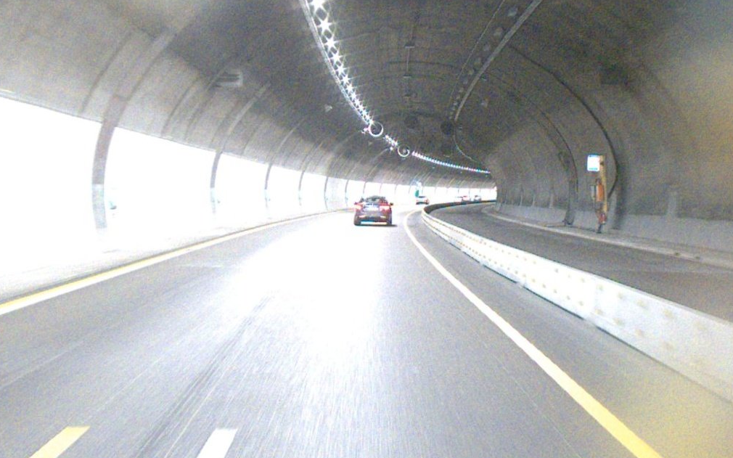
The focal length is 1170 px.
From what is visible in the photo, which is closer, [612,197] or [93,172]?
[93,172]

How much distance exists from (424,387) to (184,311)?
6.47 metres

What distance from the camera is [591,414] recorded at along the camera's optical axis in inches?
328

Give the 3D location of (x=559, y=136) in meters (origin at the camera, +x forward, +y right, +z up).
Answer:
(59.90, 9.88, 4.54)

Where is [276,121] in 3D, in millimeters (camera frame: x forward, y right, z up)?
(60028, -4643, 5236)

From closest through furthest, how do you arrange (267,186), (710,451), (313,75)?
(710,451), (313,75), (267,186)

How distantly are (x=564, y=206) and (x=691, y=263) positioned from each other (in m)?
36.1

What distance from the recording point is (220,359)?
424 inches

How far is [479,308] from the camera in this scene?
15.8m

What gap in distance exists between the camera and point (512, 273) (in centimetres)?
2150

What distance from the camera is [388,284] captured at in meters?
19.9

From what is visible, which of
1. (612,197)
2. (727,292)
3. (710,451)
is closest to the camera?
(710,451)

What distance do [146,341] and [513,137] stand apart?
67.1 meters

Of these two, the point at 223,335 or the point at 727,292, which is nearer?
the point at 223,335

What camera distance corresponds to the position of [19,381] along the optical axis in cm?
951

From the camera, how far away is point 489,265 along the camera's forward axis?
82.6 ft

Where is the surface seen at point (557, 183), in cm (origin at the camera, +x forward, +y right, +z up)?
(6641, 1086, 247)

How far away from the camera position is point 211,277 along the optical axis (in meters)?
21.1

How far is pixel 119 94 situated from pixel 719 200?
56.6ft

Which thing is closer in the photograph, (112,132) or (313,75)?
(112,132)

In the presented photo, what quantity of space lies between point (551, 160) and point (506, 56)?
53.4 ft

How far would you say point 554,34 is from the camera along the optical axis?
135 feet

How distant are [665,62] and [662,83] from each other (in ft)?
5.94
